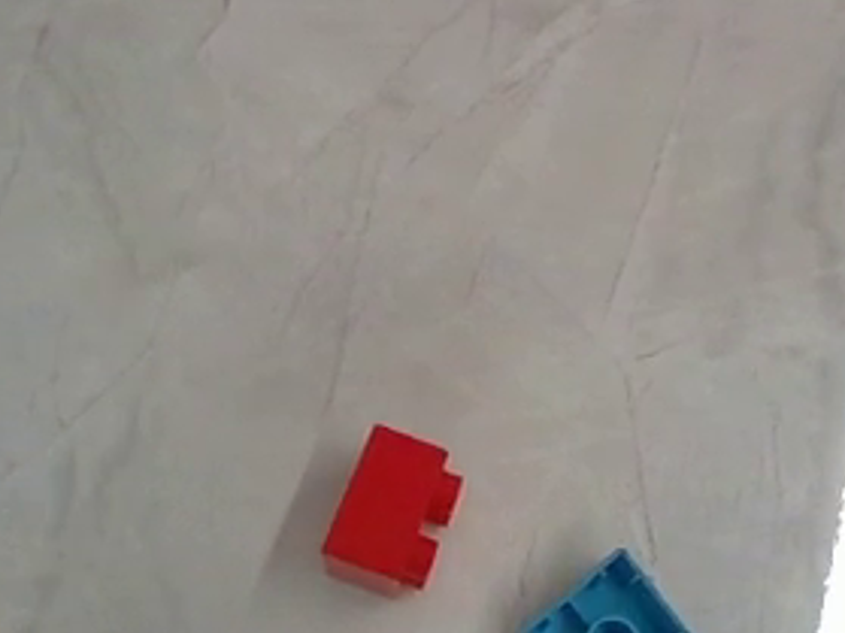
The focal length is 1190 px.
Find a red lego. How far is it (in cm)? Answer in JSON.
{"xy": [404, 486], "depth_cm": 27.5}
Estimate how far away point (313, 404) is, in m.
0.311
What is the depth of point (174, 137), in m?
0.343
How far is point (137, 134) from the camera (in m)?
0.342
